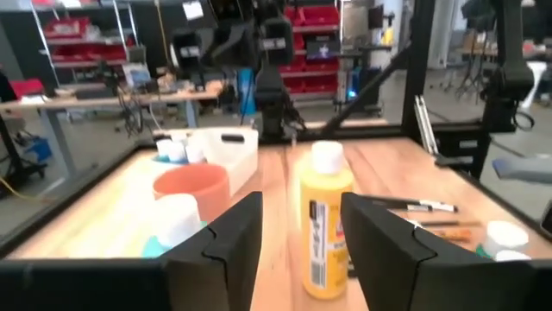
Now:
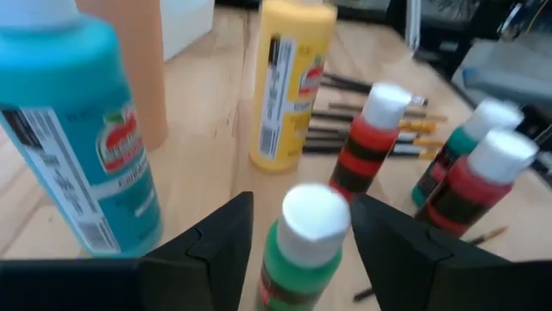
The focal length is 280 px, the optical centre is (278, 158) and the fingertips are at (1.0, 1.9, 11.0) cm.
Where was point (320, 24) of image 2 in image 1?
[343, 189]
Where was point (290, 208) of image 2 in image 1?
out of view
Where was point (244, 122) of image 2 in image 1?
[295, 253]
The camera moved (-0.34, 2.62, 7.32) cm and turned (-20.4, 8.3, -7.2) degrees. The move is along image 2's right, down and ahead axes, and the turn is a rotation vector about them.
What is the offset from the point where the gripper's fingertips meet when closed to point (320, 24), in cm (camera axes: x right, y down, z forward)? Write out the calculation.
In image 1: (343, 189)
Lens distortion: small
With the camera's turn undone = (343, 189) rotated by (20.4, -8.3, 7.2) degrees = (304, 94)
Disparity in y = 94 - 24 = 70 px
Pixels from centre = 94 - 158 = -64 px
Depth = (focal length × move down - pixels from centre × move ahead) / disparity = (280 × 2.62 - (-64) × 7.32) / 70 = (733.6 - (-468.48)) / 70 = 1202.08 / 70 = 17.2 cm
Right of the camera = (x - centre x) × depth / focal length = (320 - 278) × 17.2 / 280 = 2.6 cm
Down from the camera = (y - centre y) × depth / focal length = (24 - 158) × 17.2 / 280 = -8.2 cm
Offset = (right, down, depth) - fingertips = (2.6, -8.2, 17.2) - (1.0, 1.9, 11.0) = (1.6, -10.1, 6.2) cm
Between the fingers? no
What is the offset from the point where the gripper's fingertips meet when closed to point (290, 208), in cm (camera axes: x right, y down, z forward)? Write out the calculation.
In image 1: out of view, so can't triangulate
Estimated depth ≈ 10.6 cm
Right of the camera = (x - centre x) × depth / focal length = (290 - 278) × 10.6 / 280 = 0.5 cm
Down from the camera = (y - centre y) × depth / focal length = (208 - 158) × 10.6 / 280 = 1.9 cm
Offset = (right, down, depth) - fingertips = (0.5, 1.9, 10.6) - (1.0, 1.9, 11.0) = (-0.5, 0.0, -0.4) cm
Between the fingers? yes
